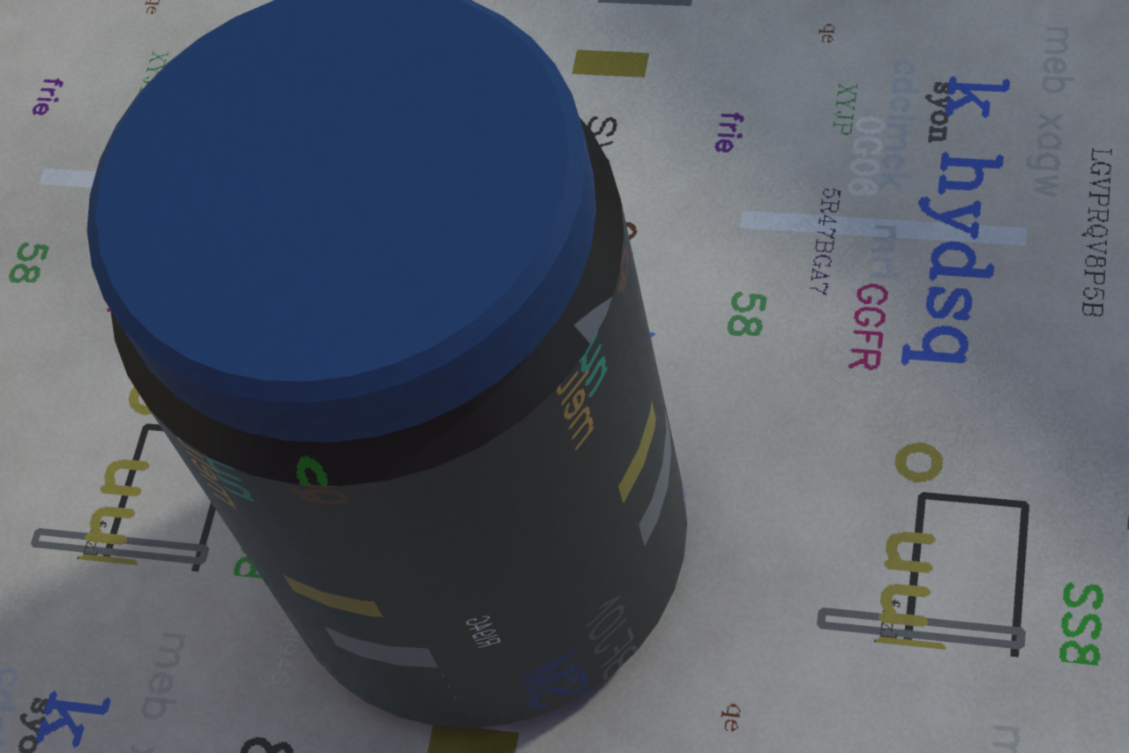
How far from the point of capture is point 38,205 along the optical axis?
0.439m

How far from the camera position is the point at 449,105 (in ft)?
0.925

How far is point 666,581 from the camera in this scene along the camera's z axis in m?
0.359

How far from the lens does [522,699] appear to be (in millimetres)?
350

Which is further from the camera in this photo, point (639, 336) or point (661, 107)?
point (661, 107)

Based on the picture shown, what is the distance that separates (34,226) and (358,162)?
0.179m

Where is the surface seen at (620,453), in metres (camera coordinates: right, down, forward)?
(0.009, 0.012, 0.311)

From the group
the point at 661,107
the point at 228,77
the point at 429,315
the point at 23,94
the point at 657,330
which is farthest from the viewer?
the point at 23,94

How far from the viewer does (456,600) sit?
31.2cm

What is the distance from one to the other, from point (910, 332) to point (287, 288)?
0.160m

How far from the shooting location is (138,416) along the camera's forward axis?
0.409 meters

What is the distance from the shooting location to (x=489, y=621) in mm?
321

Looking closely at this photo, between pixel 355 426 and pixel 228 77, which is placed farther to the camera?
pixel 228 77

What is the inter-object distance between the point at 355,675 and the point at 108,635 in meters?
0.061

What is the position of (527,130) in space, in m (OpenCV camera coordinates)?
(-0.005, -0.034, 0.278)

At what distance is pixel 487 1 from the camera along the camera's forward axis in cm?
44.9

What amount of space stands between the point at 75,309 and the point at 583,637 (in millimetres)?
146

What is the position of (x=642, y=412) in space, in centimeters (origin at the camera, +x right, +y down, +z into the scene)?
(1.2, 0.6, 31.7)

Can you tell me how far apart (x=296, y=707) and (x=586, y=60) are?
0.504 ft

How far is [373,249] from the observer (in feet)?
0.891

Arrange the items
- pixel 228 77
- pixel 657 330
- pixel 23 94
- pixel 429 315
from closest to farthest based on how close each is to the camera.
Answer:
pixel 429 315 → pixel 228 77 → pixel 657 330 → pixel 23 94

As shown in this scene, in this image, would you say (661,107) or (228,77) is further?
(661,107)

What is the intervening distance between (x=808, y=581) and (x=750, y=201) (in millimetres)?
85
